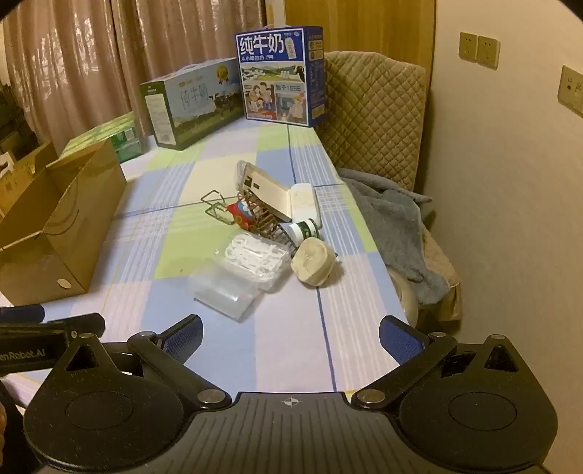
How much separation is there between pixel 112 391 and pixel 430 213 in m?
1.096

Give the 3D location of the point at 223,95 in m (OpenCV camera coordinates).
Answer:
(-0.199, -0.454, 0.684)

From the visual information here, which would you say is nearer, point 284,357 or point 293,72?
point 284,357

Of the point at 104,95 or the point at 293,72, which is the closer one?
the point at 293,72

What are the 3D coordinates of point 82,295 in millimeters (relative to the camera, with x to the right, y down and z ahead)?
(-328, 68, 331)

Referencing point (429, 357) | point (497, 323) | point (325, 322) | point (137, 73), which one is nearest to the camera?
point (429, 357)

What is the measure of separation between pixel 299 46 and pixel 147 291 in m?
0.617

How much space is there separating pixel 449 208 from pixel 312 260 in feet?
2.485

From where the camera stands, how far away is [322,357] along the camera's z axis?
0.860ft

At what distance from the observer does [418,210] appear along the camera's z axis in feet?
2.416

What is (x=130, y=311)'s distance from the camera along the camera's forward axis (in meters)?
0.312

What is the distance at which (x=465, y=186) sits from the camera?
0.720 m

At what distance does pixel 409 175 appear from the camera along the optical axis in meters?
0.896

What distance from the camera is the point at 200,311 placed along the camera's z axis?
31.0 centimetres

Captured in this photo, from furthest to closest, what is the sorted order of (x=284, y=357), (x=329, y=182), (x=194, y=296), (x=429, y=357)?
1. (x=329, y=182)
2. (x=194, y=296)
3. (x=284, y=357)
4. (x=429, y=357)

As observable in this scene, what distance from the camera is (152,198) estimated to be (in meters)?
0.501

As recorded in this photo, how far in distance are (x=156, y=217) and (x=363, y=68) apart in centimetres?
70.0

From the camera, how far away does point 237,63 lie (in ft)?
2.186

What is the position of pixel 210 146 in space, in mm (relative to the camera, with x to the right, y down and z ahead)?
(-211, -274, 648)

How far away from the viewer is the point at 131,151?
64.3cm

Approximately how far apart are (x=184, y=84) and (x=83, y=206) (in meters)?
0.411

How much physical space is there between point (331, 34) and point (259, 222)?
2.193 feet

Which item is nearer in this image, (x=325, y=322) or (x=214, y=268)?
(x=325, y=322)
